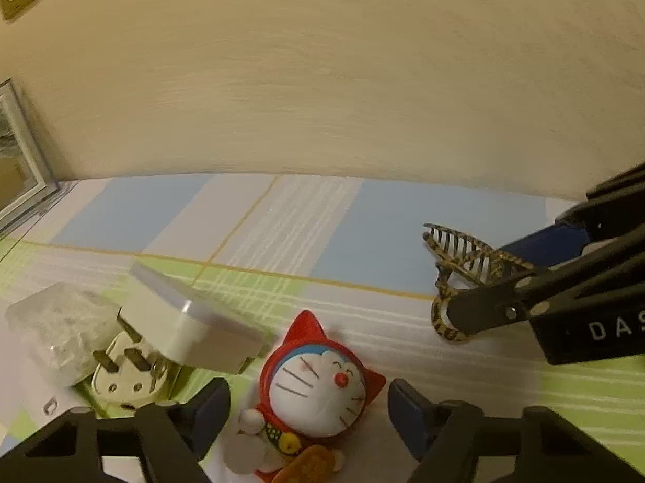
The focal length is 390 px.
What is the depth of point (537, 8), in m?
0.17
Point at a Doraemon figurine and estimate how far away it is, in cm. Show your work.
Position in the image: (315, 388)
Endpoints: (259, 384), (349, 431)
Size in pixels = √((349 − 259)² + (431 − 384)²) = 102 px
True size ≈ 3.9 cm
Depth = focal length × true size / size in pixels = 390 × 3.9 / 102 = 14.9 cm
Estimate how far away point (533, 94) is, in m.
0.21
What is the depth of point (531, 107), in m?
0.22
